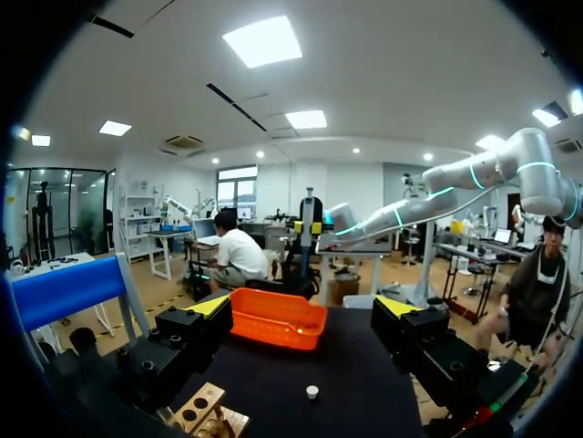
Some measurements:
<question>For this image, determine the depth of the surface at (x=275, y=126). I need it in metres. Round it. Just the number.</question>
<answer>3.2</answer>
<question>How far into the scene is the surface at (x=352, y=124), counting from the camera, in metres? Round it. Just the number.</question>
<answer>3.0</answer>
<question>Compute the depth of the surface at (x=195, y=123) in camera coordinates. I need it in metres. Round it. Just the number.</question>
<answer>2.6</answer>
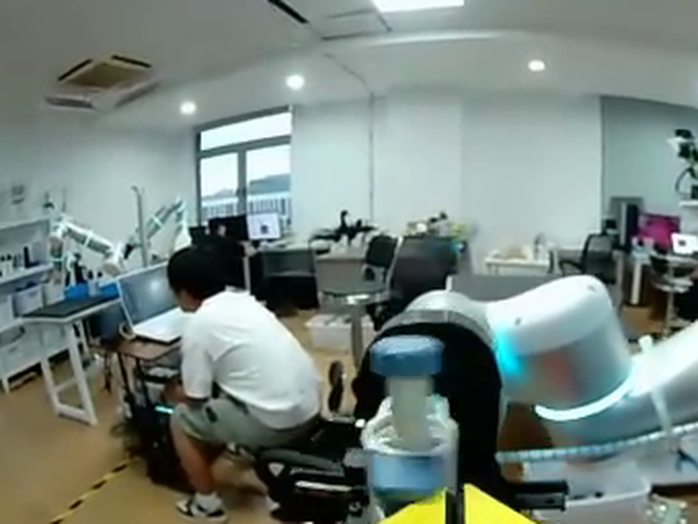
<question>For this image, determine the depth of the surface at (x=370, y=66). I need it in metres. Round it. Just the number.</question>
<answer>3.9</answer>
<question>How far into the scene is the surface at (x=233, y=477), counting from the camera, in metres? Round it. Just the number.</question>
<answer>1.9</answer>
<question>Compute the depth of the surface at (x=495, y=132) in camera coordinates. I need it in metres. Round it. Just the number.</question>
<answer>4.5</answer>
